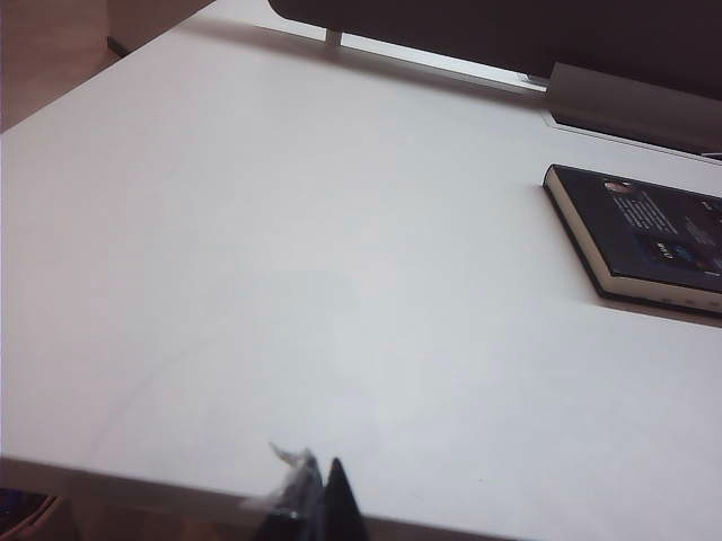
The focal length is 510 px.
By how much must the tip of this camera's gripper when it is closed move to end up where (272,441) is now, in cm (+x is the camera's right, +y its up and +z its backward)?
(-3.6, -3.9, -13.9)

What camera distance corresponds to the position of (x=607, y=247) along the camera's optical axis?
389 millimetres

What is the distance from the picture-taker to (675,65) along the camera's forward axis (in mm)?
737

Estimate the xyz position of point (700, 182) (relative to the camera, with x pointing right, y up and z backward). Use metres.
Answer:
(0.390, 0.107, -0.610)

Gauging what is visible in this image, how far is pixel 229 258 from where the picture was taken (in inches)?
12.95

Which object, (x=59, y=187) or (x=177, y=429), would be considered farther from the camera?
(x=59, y=187)

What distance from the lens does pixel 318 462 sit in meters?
0.230

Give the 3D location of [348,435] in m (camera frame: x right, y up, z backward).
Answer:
(-0.011, -0.078, -0.244)

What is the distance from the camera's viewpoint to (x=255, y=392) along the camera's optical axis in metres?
0.253

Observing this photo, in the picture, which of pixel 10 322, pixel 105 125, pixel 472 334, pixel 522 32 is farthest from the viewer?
pixel 522 32

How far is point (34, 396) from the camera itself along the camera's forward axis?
0.228m

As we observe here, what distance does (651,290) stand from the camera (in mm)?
371

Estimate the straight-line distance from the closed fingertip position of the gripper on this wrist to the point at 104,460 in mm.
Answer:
160

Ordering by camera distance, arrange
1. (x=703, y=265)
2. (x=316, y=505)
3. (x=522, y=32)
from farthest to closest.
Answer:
(x=522, y=32) → (x=703, y=265) → (x=316, y=505)

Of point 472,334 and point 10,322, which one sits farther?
point 472,334

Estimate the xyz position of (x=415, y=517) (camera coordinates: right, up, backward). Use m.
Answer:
(0.019, -0.105, -0.219)

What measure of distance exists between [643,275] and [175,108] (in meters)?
0.425

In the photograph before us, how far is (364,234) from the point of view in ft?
1.250

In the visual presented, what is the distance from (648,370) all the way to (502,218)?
0.172 meters

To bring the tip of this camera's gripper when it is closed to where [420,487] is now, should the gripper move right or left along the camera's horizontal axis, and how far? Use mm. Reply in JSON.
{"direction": "right", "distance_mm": 31}

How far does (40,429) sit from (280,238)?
0.183 meters

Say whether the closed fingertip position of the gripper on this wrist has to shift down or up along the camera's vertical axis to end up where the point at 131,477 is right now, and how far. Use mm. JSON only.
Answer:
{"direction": "down", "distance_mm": 46}

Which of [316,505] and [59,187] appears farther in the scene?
[59,187]

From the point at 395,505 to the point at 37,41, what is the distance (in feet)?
10.253

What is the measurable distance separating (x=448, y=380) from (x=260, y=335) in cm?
10.7

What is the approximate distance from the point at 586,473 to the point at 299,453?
14.1 centimetres

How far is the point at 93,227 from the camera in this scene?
326 mm
